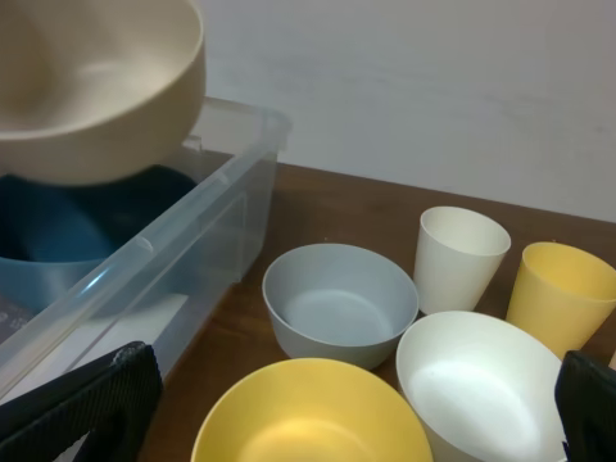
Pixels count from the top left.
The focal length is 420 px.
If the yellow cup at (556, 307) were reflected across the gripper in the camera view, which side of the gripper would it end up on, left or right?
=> Left
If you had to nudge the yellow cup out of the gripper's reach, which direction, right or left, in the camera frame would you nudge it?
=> Right
